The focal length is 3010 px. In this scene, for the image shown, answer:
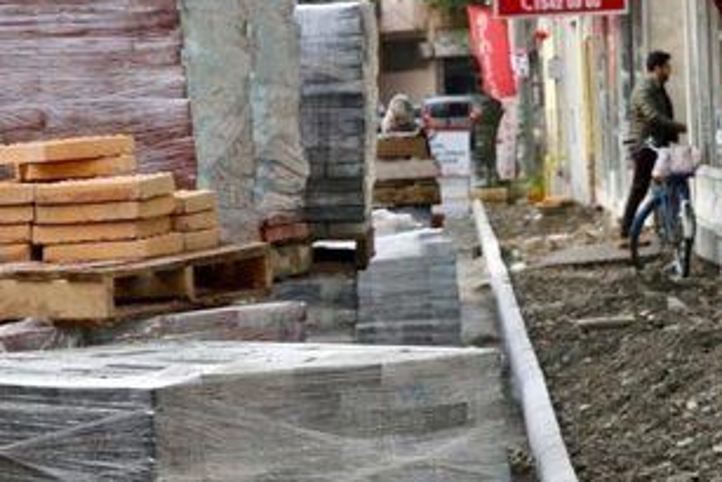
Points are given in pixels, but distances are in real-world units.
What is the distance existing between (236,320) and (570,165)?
44.3 metres

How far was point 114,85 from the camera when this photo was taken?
35.6 feet

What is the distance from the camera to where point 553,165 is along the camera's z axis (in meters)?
56.3

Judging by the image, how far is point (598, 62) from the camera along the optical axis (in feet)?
154

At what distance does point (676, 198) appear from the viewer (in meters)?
26.2

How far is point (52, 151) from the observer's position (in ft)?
32.5

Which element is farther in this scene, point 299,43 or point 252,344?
point 299,43

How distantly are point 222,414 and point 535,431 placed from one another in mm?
7693

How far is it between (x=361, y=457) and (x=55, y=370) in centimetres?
83

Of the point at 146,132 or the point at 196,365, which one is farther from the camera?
the point at 146,132

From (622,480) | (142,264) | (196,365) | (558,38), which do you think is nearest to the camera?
(196,365)

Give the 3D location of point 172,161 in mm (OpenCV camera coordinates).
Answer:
(-681, -290, 10878)

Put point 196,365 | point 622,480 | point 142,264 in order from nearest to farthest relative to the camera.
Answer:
point 196,365 → point 142,264 → point 622,480

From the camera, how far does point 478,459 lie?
8.06m

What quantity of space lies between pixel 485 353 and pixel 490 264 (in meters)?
23.3

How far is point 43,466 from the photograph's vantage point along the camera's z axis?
7.53 metres

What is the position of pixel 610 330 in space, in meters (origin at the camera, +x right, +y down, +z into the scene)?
(1.76, 0.63, 21.34)

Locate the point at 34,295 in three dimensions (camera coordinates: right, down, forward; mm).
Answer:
(-999, 165, 9159)

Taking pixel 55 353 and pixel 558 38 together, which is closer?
pixel 55 353

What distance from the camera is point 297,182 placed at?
13.6 m

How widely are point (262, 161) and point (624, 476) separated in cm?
212

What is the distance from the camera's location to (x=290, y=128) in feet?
44.1

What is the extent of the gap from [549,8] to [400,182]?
1034cm
